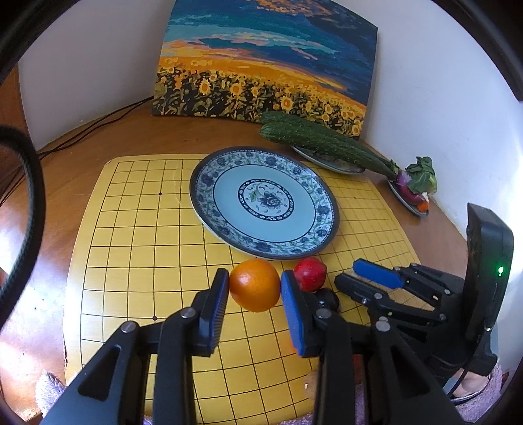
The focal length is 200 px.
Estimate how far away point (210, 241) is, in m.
0.186
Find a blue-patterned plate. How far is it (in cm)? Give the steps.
Location: (267, 205)
Edge pixels: (191, 175), (336, 231)
Span in pixels = sqrt((336 - 191)**2 + (231 - 175)**2) = 155 px
Actual span ~ 17.0 cm
Depth = focal length * actual span / span in pixels = 200 * 17.0 / 155 = 21.9 cm
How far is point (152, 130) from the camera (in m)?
0.296
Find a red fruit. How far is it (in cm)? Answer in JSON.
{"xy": [309, 272], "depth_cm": 15.8}
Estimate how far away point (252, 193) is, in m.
0.233
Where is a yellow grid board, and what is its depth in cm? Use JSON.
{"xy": [144, 253], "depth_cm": 16.1}
